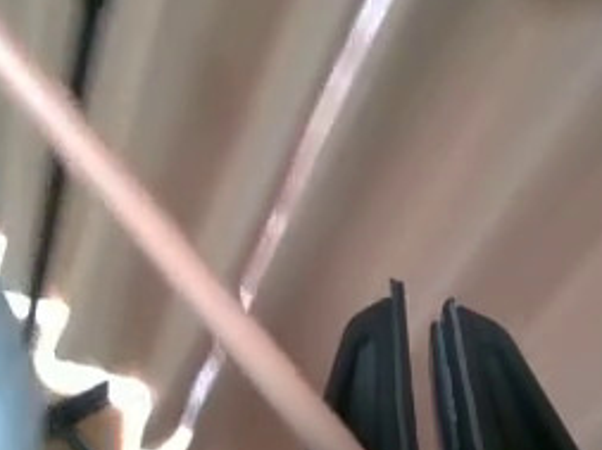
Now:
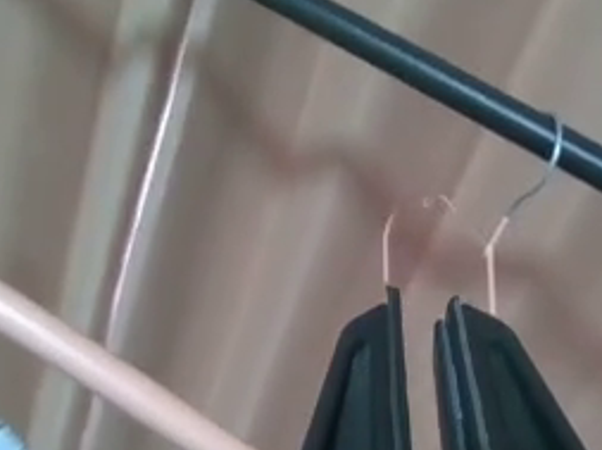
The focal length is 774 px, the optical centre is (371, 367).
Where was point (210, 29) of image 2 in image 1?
out of view
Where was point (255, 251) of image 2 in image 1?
[498, 90]
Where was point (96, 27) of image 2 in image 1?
out of view
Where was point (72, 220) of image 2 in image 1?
[285, 22]
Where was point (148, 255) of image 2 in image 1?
[366, 77]
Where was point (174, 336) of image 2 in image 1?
[376, 177]
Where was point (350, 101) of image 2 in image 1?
out of view
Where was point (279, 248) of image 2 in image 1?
[528, 91]
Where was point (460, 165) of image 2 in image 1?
out of view
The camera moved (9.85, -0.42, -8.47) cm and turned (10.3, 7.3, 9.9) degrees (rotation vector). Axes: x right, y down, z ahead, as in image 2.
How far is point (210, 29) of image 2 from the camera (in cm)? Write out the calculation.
In image 1: out of view, so can't triangulate
Estimated depth ≈ 62.1 cm
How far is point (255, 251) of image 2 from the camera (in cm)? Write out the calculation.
In image 1: (498, 90)
Lens distortion: small
Without the rotation = (498, 90) rotated by (-10.3, -7.3, -9.9) degrees = (360, 232)
Shift in x = 360 − 255 = 105 px
Pixels from centre = 360 − 371 = -11 px
Depth = (focal length × move right − pixels from centre × move ahead) ÷ shift = (774 × 9.85 − (-11) × (-8.47)) ÷ 105 = (7623.9 − 93.17) ÷ 105 = 7530.73 ÷ 105 = 71.7 cm
